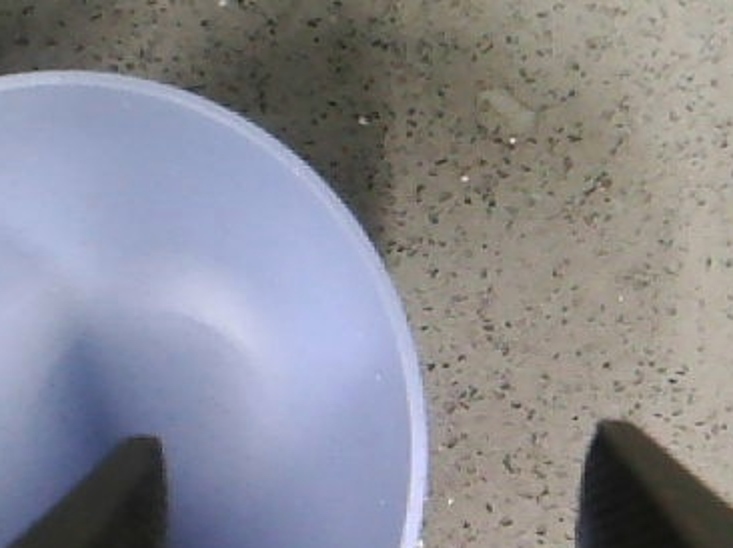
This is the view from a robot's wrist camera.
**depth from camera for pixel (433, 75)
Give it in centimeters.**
26.9 cm.

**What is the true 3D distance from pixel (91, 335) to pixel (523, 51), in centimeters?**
13.9 cm.

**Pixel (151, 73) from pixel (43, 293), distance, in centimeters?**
6.9 cm.

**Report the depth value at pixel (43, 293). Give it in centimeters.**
25.4 cm.

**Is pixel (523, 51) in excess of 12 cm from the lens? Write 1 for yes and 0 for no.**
1

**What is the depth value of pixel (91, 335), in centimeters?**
25.7 cm.

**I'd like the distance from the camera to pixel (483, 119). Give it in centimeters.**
26.5 cm.

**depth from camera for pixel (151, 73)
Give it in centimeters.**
27.7 cm.

